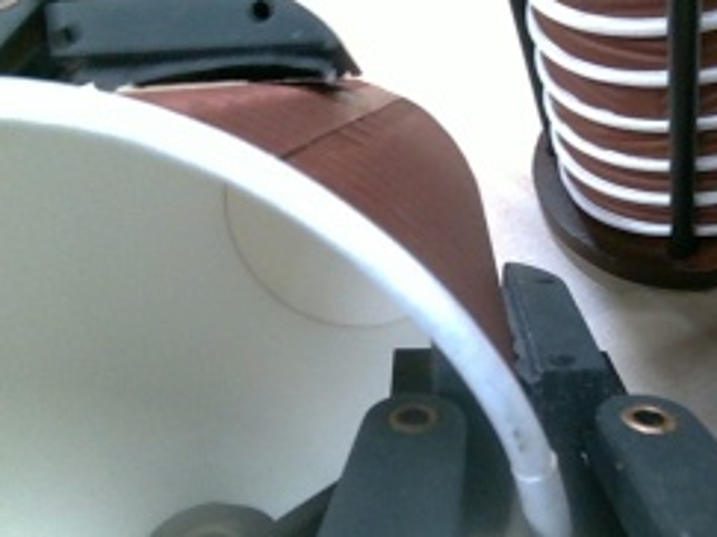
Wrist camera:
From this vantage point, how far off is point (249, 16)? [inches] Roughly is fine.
roughly 4 inches

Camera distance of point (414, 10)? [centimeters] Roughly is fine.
roughly 35 centimeters

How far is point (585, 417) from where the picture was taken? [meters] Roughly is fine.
roughly 0.07 meters

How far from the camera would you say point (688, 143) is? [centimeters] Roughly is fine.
roughly 15 centimeters

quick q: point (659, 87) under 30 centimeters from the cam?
yes

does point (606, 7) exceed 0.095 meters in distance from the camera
yes

